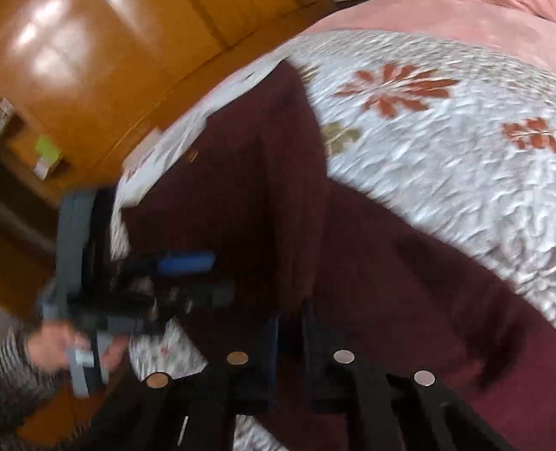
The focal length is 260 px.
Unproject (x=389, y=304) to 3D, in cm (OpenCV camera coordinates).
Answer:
(7.5, 5.2, 16.0)

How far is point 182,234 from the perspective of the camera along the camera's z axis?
0.291 metres

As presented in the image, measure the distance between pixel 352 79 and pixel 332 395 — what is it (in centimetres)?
39.9

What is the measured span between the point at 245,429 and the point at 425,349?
142 mm

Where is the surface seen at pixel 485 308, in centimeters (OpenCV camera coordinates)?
(13.0, 5.0, 12.0)

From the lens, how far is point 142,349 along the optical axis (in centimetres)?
23.4

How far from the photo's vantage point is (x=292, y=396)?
15.4cm

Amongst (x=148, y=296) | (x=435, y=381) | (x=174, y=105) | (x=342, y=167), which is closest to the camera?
(x=435, y=381)

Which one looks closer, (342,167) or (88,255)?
(88,255)

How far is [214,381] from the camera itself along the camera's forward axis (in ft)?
0.214

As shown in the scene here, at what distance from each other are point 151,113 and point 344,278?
5.336 ft

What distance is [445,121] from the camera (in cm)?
22.7

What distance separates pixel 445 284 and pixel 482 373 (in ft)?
0.220

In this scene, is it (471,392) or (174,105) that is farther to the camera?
(174,105)

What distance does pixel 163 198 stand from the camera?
0.365 m

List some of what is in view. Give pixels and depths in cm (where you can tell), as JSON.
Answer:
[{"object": "white quilted bedspread", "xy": [480, 163], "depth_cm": 18.4}, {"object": "pink blanket", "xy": [502, 6]}]

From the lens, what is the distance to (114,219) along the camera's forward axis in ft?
1.484

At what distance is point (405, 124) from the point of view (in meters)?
0.248
